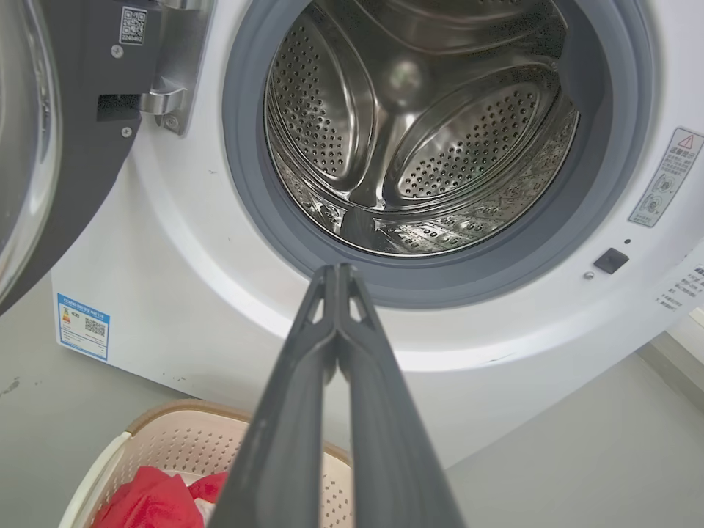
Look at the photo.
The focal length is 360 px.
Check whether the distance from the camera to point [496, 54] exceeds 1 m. nope
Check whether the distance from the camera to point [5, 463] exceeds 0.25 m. yep
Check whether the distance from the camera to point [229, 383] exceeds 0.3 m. yep
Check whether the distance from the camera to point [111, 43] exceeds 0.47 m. nope
